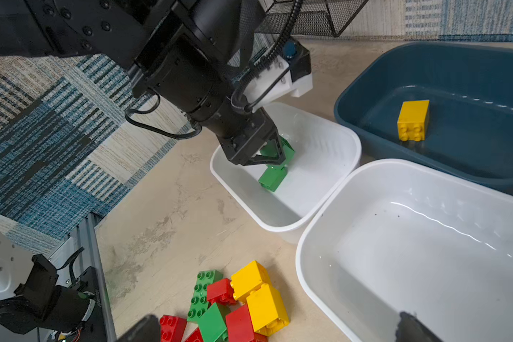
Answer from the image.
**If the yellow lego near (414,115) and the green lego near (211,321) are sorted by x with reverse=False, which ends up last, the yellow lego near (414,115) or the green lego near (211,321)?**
the yellow lego

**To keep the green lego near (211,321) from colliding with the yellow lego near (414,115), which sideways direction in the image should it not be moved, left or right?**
right

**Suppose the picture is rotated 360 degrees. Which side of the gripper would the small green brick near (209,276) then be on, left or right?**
left

